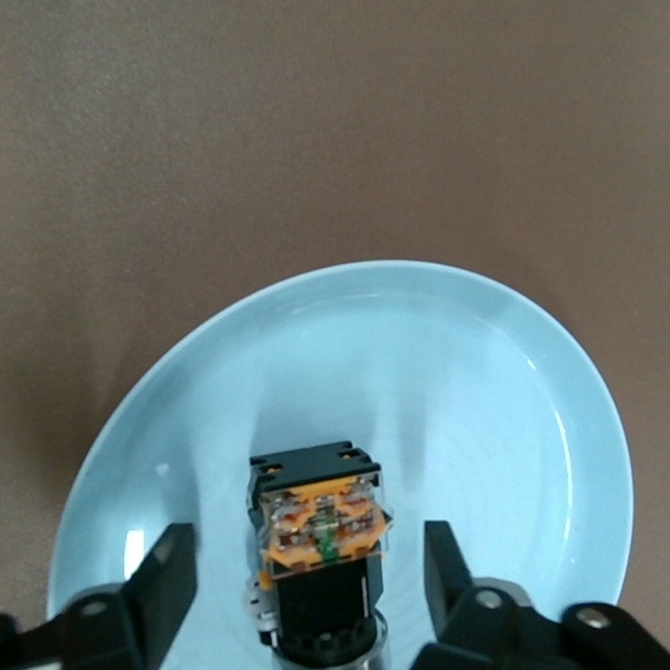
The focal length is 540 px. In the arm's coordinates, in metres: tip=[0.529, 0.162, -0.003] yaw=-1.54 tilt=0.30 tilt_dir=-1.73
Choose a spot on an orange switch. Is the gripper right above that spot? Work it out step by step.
Orange switch: at (320, 524)
Spot straight below the gripper: (311, 545)
Offset right in the image ≈ -0.001 m
Offset up in the image ≈ 0.018 m
Image right, in the arm's axes = (cos(yaw), sin(yaw)) = (cos(-1.54), sin(-1.54)) = (0.031, -1.000)
Image up, in the arm's axes = (-sin(yaw), cos(yaw)) = (1.000, 0.031)
Move = offset right × image right + offset up × image up = -0.001 × (0.031, -1.000) + 0.018 × (1.000, 0.031) = (0.018, 0.002) m
New position = tip + move = (0.529, 0.162) + (0.018, 0.002) = (0.547, 0.164) m
Distance to move = √(0.018² + 0.002²) = 0.018 m
Lined up (within 0.02 m)? 0.018 < 0.02, so yes
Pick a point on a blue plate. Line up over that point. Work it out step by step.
Blue plate: at (508, 405)
Spot straight below the gripper: (311, 545)
Offset right in the image ≈ 0.072 m
Offset up in the image ≈ 0.036 m
Image right, in the arm's axes = (cos(yaw), sin(yaw)) = (cos(-1.54), sin(-1.54)) = (0.031, -1.000)
Image up, in the arm's axes = (-sin(yaw), cos(yaw)) = (1.000, 0.031)
Move = offset right × image right + offset up × image up = 0.072 × (0.031, -1.000) + 0.036 × (1.000, 0.031) = (0.038, -0.071) m
New position = tip + move = (0.529, 0.162) + (0.038, -0.071) = (0.567, 0.091) m
Distance to move = √(0.038² + (-0.071)²) = 0.081 m
Lined up before the move (within 0.02 m)? 0.081 ≥ 0.02, so no
